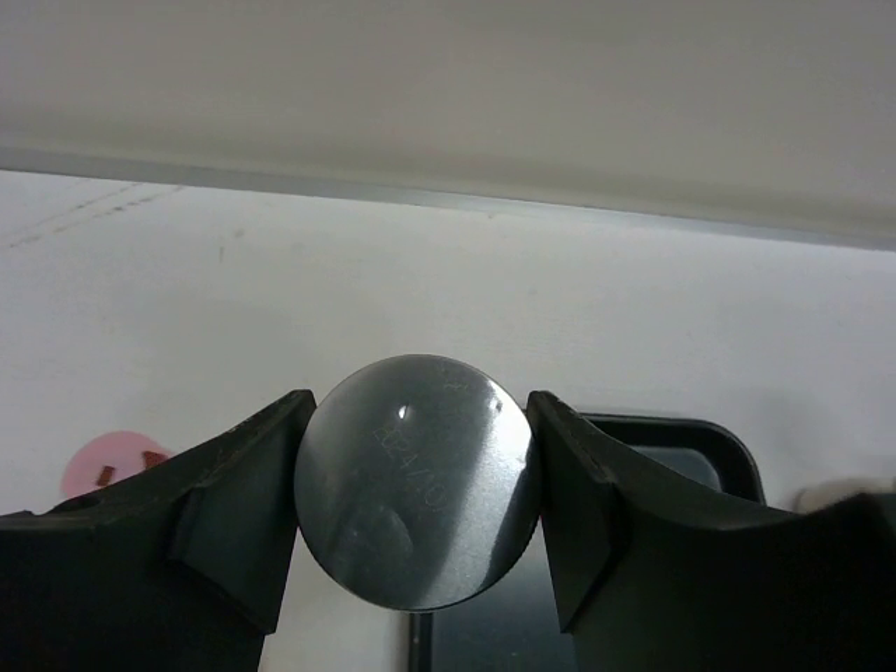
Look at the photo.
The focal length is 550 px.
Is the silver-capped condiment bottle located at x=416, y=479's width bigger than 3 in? no
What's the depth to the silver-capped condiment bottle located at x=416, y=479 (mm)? approximately 121 mm
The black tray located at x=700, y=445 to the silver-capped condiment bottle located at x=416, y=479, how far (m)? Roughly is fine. approximately 0.34 m
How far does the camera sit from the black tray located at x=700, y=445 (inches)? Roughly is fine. approximately 16 in
